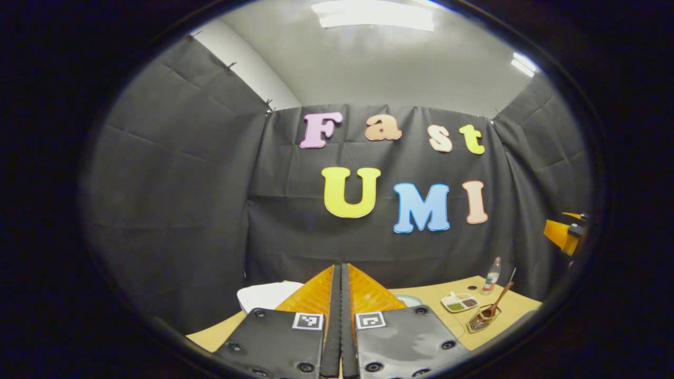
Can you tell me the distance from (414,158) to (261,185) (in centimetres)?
105.7

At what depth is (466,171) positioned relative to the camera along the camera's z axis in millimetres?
915

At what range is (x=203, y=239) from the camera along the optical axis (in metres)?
0.678

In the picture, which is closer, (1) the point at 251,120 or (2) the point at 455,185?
(2) the point at 455,185

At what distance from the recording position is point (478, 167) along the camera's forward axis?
907mm

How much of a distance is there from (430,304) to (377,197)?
74.3 cm

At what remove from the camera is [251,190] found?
1104 mm

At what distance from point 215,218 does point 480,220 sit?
5.511 ft

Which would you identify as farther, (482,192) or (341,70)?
(341,70)

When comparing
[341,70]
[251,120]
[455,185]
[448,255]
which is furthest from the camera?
[341,70]

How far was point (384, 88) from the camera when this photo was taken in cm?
226.6

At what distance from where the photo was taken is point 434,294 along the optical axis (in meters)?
0.620

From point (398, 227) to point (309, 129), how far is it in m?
0.990

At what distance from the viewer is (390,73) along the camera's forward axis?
6.160 ft

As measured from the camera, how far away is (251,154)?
1.138 metres

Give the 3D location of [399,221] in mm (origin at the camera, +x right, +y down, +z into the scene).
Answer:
(354, 195, 922)

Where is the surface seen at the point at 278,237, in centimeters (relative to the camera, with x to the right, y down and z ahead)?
(-38.7, 33.0, 99.3)

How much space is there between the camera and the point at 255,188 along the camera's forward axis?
1.105 m

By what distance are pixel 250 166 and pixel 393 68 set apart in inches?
96.91

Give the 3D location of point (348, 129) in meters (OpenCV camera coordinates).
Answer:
(0.064, -0.502, 1.121)

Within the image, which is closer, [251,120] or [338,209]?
[338,209]

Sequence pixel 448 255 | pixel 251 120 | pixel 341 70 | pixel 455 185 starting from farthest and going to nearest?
pixel 341 70
pixel 251 120
pixel 455 185
pixel 448 255

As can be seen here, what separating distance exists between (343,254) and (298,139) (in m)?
0.956
